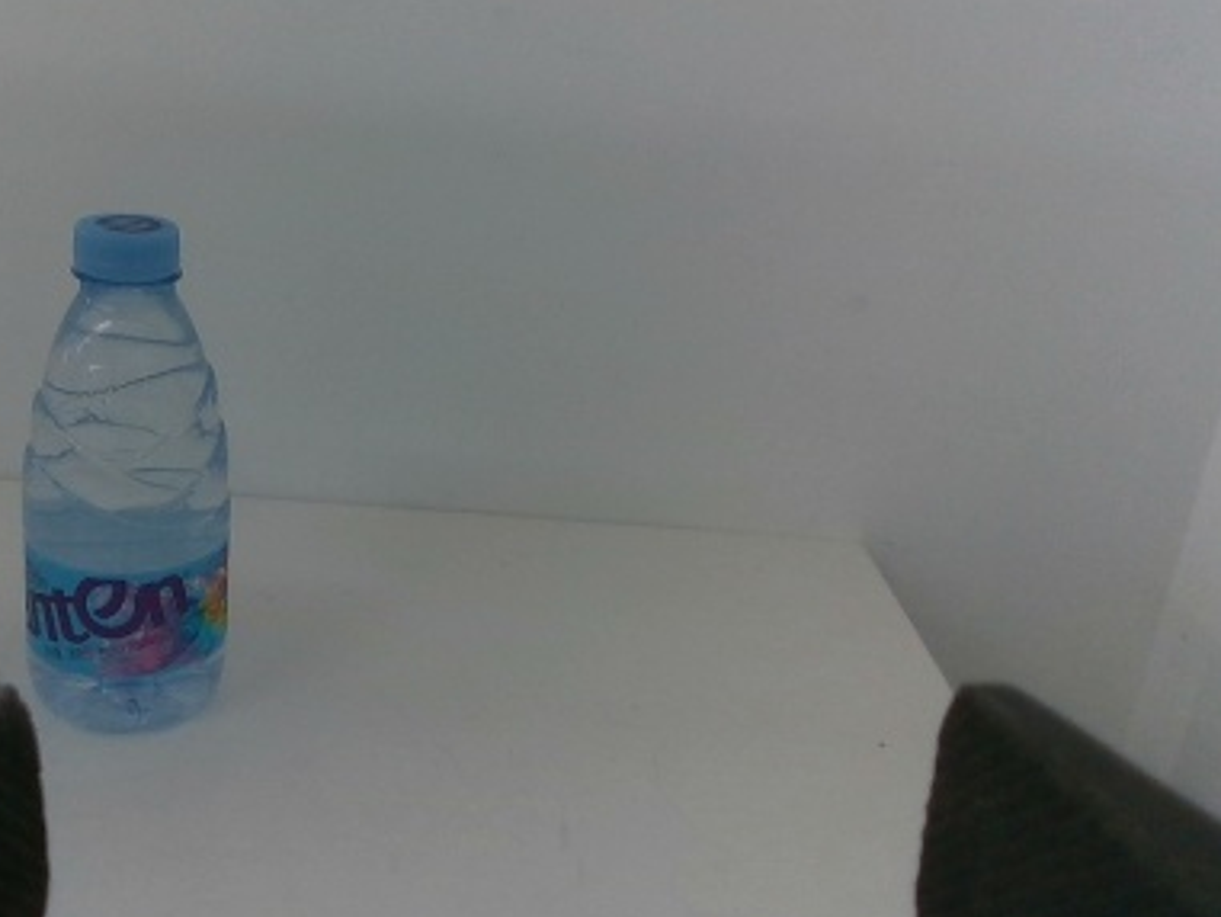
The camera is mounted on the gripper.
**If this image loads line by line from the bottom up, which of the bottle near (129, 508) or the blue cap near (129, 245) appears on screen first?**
The bottle

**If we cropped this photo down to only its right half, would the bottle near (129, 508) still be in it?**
No

